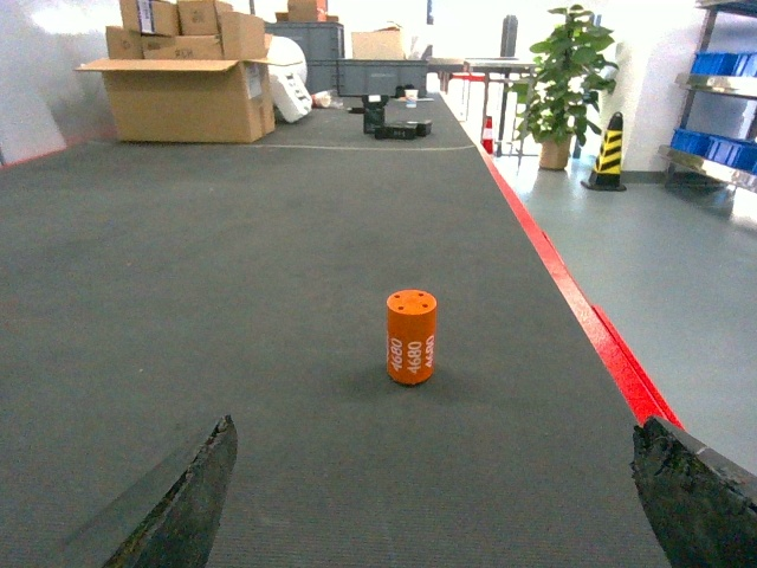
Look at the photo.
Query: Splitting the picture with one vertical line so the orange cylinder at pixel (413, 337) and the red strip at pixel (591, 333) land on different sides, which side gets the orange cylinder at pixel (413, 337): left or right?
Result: Left.
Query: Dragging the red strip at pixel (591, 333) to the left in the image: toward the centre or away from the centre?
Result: Toward the centre.
